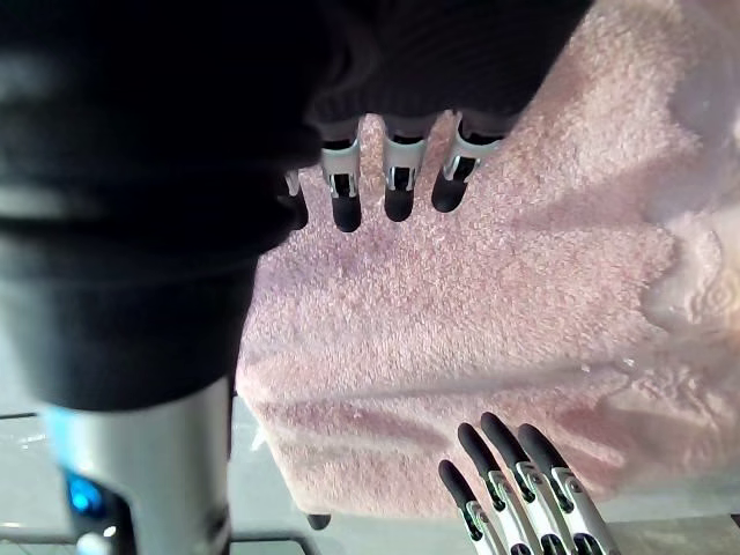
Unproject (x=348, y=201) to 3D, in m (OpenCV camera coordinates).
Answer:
(-0.005, -0.042, 0.167)

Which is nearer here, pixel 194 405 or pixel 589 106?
pixel 194 405

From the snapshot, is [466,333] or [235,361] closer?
[235,361]

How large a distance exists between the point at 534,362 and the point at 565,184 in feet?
0.416

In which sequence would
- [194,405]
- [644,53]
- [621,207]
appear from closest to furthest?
[194,405] < [644,53] < [621,207]

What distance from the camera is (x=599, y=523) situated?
0.559 ft

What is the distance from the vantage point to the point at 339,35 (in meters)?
0.048

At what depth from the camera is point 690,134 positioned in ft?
0.661

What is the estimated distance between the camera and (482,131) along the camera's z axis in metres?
0.103

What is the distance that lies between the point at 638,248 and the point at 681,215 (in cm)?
2.9

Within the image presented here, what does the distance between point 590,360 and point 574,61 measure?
0.199 metres

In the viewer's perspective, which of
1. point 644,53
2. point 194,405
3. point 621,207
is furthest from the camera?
point 621,207

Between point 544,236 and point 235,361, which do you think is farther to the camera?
point 544,236

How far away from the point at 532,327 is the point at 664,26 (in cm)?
18.8

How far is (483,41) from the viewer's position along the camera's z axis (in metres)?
0.061

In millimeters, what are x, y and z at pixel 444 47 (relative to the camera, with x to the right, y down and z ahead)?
(14, -41, 60)

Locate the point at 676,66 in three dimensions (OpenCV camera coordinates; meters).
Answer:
(0.177, -0.125, 0.192)

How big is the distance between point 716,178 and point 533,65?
0.229 m

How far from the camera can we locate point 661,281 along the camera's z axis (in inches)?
9.39

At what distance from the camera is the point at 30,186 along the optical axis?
43 millimetres

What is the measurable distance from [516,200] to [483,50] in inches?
7.35

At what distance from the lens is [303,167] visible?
58mm

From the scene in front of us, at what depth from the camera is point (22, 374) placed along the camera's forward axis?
0.053 meters
